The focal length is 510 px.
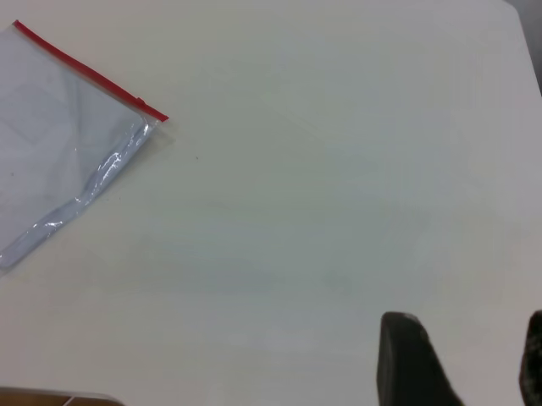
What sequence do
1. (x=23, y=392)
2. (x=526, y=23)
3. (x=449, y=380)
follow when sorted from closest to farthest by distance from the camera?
(x=449, y=380), (x=23, y=392), (x=526, y=23)

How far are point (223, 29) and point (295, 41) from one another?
9.8 cm

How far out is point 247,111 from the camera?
0.617 meters

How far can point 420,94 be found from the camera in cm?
62.1

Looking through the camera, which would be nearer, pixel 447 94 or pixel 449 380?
pixel 449 380

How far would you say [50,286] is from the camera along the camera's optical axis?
0.511 m

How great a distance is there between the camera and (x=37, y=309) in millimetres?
500

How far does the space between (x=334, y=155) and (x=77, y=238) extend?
290 millimetres

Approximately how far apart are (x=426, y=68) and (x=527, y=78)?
0.390 feet

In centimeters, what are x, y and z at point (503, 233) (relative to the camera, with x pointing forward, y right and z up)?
(52.1, 23.8, -2.7)

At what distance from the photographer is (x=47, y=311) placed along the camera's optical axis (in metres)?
0.497

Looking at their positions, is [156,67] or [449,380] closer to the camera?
[449,380]

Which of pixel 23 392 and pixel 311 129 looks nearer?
pixel 23 392

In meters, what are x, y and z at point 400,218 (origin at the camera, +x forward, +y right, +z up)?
(0.534, 0.139, -0.012)

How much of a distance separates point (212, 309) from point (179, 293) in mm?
37

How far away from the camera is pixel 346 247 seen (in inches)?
20.44

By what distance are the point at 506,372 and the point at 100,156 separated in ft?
1.522

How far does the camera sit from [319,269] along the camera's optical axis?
50.8cm

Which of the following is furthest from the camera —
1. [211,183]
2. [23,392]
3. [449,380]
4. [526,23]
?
[526,23]

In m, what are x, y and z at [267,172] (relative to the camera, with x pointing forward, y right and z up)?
(0.569, 0.001, 0.038)

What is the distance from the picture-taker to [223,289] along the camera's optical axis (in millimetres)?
501

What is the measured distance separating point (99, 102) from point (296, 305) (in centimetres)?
34.7

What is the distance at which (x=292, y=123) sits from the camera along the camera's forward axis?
1.983ft
